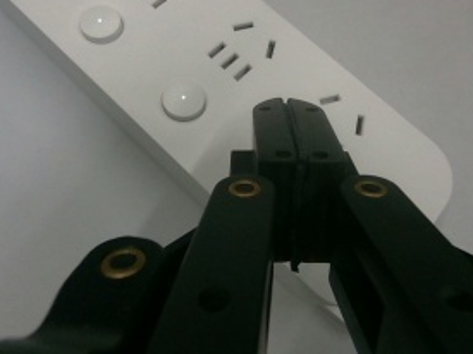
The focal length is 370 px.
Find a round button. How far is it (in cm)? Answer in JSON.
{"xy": [184, 100], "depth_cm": 12.8}
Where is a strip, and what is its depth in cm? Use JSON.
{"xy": [152, 36], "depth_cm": 13.6}
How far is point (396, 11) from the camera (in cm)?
18.9
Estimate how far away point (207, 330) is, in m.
0.047
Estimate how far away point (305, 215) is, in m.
0.083
